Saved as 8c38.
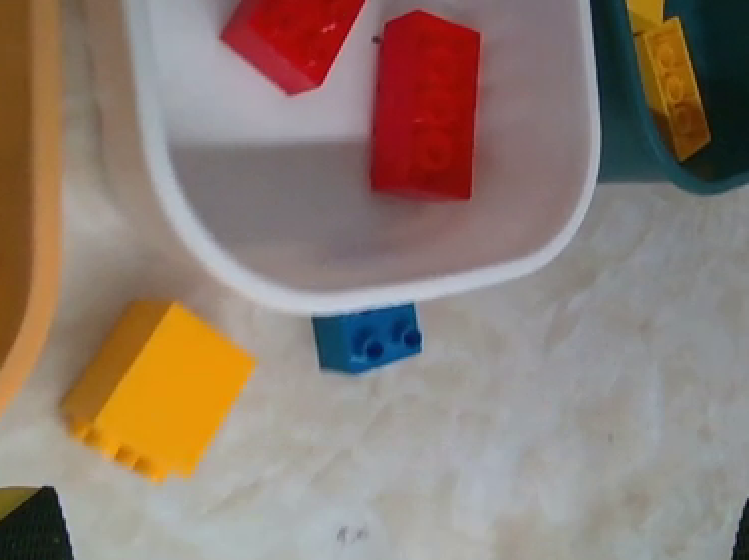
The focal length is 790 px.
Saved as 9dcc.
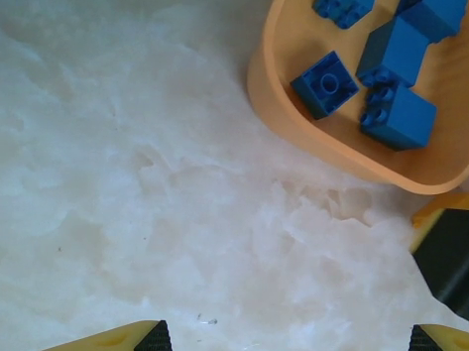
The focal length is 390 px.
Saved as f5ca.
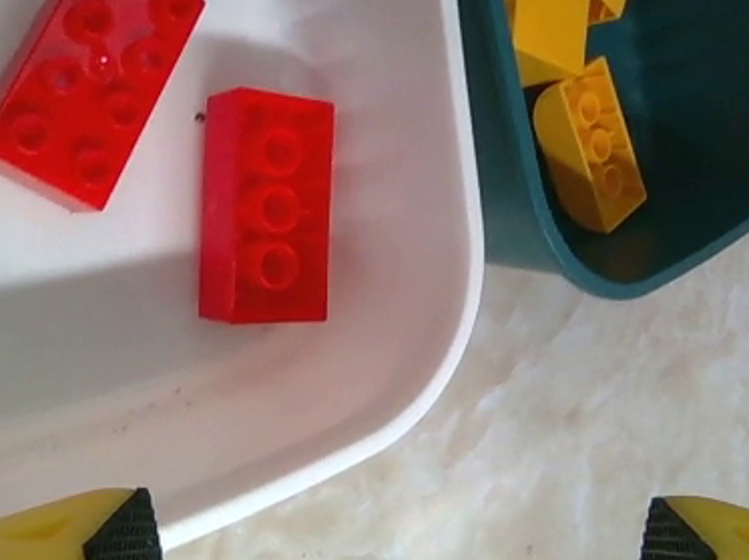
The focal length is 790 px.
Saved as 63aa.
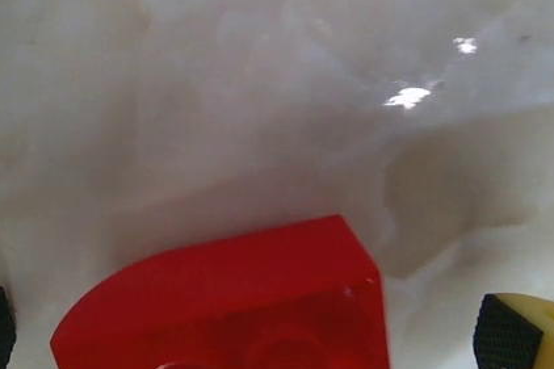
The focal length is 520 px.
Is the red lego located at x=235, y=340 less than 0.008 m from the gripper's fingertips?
no

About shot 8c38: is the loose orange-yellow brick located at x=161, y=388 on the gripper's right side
no

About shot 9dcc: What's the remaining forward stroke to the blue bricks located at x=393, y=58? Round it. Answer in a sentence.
In the gripper's forward direction, the gap from the tips to the blue bricks located at x=393, y=58 measures 0.21 m.

